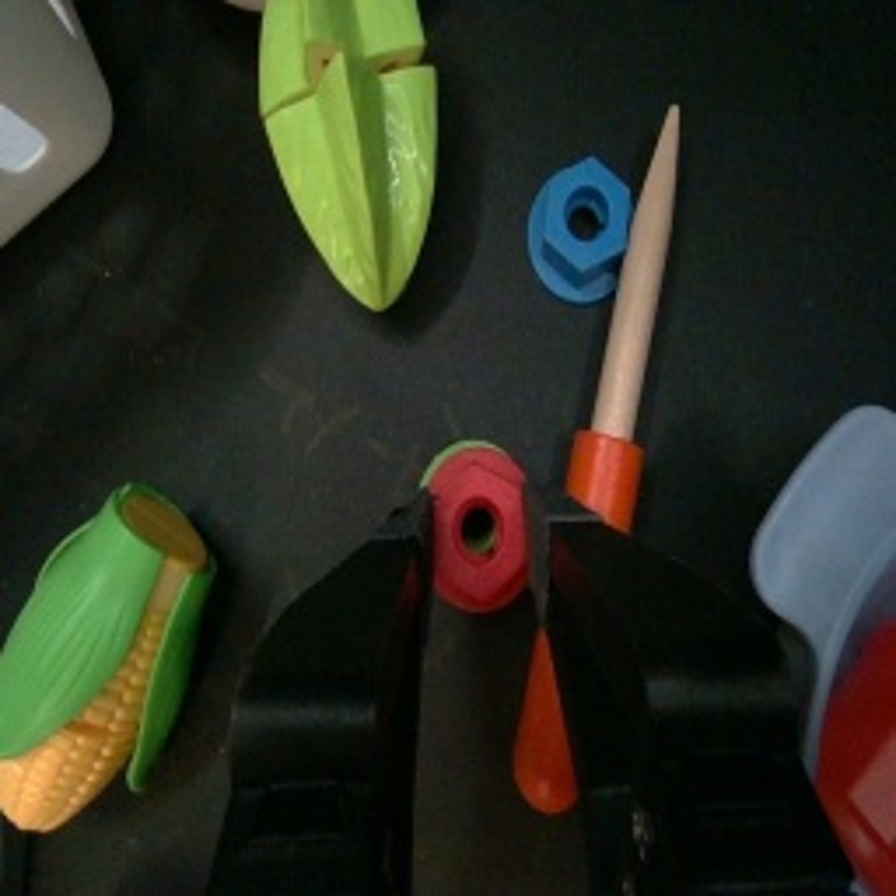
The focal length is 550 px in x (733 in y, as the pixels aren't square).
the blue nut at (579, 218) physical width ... 3.0 centimeters
